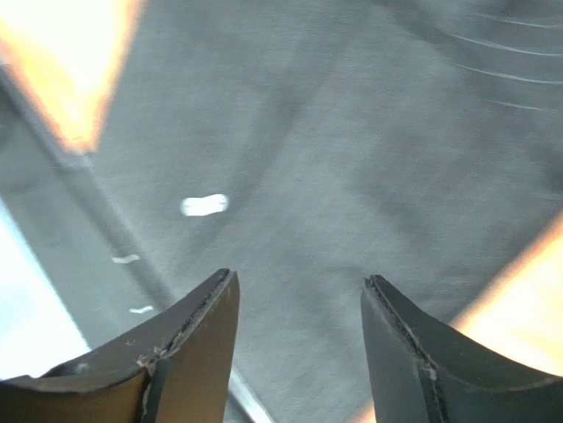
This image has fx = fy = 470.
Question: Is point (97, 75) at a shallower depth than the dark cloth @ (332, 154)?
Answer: no

